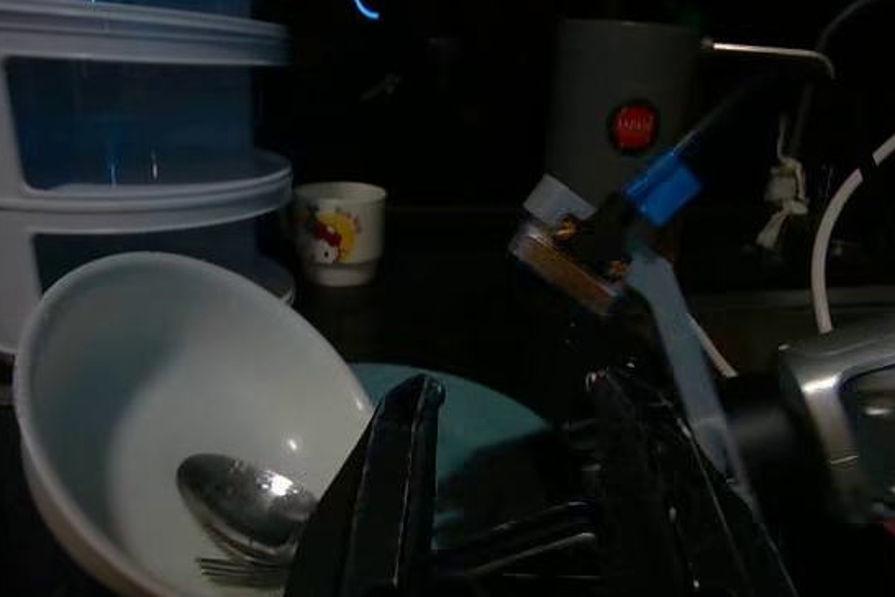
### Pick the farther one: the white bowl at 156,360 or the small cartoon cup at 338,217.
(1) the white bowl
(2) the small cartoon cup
2

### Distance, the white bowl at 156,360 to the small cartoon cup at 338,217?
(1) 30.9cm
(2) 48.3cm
1

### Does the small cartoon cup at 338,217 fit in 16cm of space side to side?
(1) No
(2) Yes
2

